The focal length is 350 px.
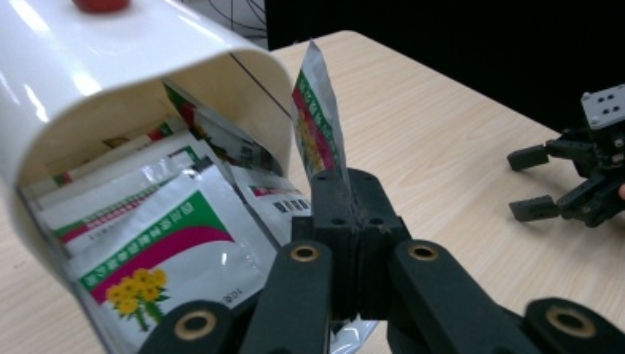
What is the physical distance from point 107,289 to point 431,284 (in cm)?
12.3

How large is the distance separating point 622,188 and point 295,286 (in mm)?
362

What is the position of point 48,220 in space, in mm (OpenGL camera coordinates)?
(-109, -18, -142)

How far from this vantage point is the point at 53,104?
11.0cm

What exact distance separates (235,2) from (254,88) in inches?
69.72

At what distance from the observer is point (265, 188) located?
0.172 metres

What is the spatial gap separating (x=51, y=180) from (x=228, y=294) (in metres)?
0.121

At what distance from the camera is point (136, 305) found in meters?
0.129

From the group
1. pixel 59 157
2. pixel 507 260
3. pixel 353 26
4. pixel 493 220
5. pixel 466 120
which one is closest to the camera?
pixel 59 157

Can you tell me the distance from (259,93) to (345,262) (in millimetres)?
140

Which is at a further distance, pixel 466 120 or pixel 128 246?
pixel 466 120

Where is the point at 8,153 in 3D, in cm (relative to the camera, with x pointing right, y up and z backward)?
(-9.9, 0.8, -11.2)

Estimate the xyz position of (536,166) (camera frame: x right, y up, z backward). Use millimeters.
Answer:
(285, 13, -436)

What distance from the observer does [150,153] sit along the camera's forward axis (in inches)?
7.21

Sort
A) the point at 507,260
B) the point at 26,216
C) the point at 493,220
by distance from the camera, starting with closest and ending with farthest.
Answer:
the point at 26,216, the point at 507,260, the point at 493,220

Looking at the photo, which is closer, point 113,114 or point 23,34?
point 23,34

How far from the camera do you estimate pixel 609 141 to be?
304 millimetres

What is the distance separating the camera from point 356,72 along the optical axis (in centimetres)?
56.8

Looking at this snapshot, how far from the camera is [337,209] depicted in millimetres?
90

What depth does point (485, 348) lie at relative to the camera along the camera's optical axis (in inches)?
1.88

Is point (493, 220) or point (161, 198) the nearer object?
point (161, 198)

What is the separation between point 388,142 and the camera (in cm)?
44.5

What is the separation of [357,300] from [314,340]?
3.7cm
